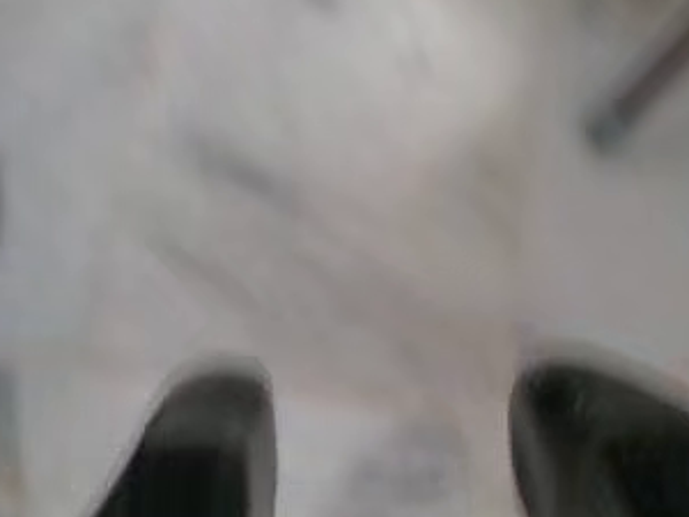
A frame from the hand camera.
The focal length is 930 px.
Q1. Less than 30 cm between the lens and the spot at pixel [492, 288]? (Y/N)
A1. N.

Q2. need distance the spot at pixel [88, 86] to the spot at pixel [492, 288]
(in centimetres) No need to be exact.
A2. They're about 35 cm apart.

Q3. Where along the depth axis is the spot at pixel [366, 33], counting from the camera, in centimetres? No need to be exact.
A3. Maybe 78 cm.

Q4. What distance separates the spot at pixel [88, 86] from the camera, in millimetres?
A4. I'd estimate 735 mm.

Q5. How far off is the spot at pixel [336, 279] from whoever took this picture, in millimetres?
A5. 706 mm from the camera.

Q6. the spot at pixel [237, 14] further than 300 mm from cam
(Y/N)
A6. Y.

